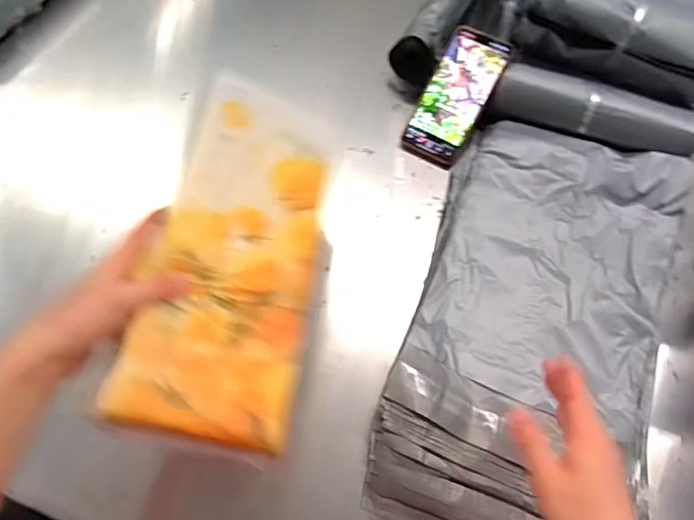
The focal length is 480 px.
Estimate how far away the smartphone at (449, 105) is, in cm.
62.0
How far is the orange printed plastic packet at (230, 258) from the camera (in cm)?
39.2
